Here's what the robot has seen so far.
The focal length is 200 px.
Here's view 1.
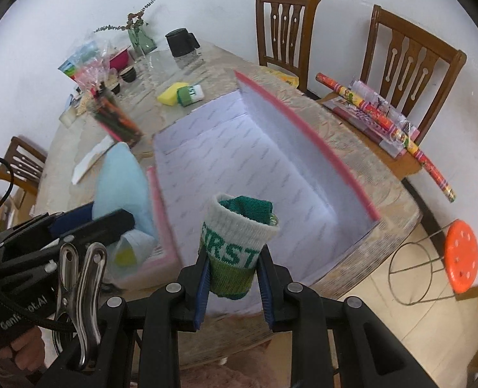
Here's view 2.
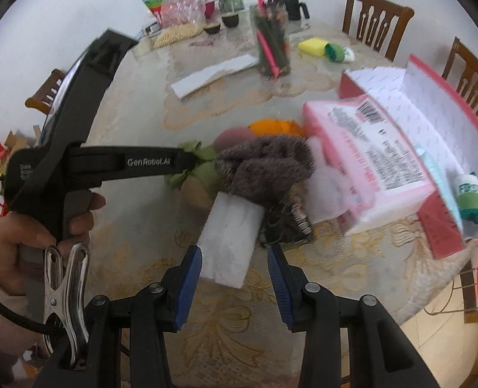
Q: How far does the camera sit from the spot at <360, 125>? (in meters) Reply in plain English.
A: Roughly 0.170 m from the viewpoint.
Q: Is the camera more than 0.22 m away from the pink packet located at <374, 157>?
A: No
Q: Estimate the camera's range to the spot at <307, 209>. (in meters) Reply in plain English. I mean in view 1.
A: 0.224 m or so.
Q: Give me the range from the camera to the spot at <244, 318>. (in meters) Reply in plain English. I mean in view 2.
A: Estimated at 0.152 m.
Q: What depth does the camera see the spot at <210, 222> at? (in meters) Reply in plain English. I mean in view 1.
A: That's 0.102 m.
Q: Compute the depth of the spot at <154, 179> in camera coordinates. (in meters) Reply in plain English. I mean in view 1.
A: I'd say 0.231 m.
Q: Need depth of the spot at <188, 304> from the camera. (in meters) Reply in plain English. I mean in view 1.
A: 0.070 m or so.
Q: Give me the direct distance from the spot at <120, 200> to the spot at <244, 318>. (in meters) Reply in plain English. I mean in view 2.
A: approx 0.217 m
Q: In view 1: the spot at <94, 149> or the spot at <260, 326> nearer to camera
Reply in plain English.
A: The spot at <260, 326>, it seems.
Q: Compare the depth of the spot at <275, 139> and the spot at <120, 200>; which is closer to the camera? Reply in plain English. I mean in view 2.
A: That would be the spot at <275, 139>.
